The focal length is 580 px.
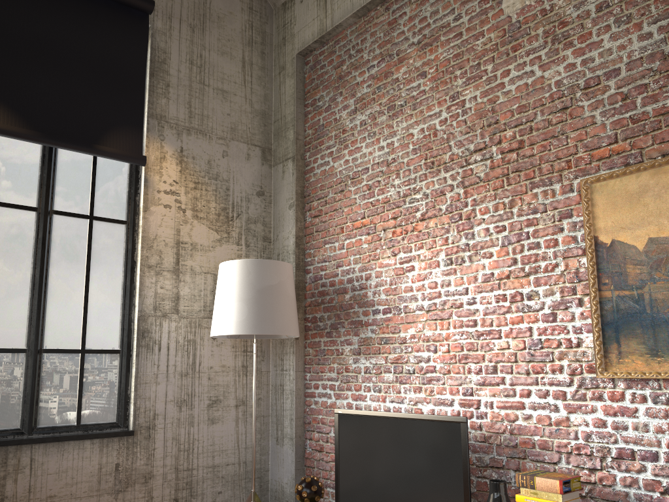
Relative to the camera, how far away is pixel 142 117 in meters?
4.78

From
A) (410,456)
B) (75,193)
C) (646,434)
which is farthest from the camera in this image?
(75,193)

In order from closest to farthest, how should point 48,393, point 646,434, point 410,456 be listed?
point 646,434 < point 410,456 < point 48,393

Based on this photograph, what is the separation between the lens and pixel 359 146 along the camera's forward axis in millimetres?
4772

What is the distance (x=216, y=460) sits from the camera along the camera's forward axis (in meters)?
4.82

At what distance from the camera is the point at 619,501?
2.90 meters

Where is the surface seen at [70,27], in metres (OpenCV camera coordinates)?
(-2.04, -1.88, 4.49)

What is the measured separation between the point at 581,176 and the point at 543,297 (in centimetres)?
71

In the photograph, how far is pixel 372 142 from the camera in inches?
183

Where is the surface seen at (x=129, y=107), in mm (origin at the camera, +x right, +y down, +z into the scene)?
(-1675, -1321, 4720)

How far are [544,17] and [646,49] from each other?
0.72 meters

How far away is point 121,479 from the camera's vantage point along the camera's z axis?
4.32m

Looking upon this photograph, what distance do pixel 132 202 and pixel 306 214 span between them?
1488mm

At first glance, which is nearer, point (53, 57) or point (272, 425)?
point (53, 57)

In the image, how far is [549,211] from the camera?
337 centimetres

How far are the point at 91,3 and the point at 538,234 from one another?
3.87 meters

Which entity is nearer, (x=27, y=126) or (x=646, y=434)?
(x=646, y=434)

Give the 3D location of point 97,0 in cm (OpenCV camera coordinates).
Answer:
(-191, -217, 466)

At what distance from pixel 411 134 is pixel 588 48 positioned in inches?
53.8

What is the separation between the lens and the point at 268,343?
17.4 feet

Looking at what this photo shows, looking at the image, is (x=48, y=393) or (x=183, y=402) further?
(x=183, y=402)

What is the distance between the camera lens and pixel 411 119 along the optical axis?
14.2 ft

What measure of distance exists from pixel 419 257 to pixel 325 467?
75.1 inches
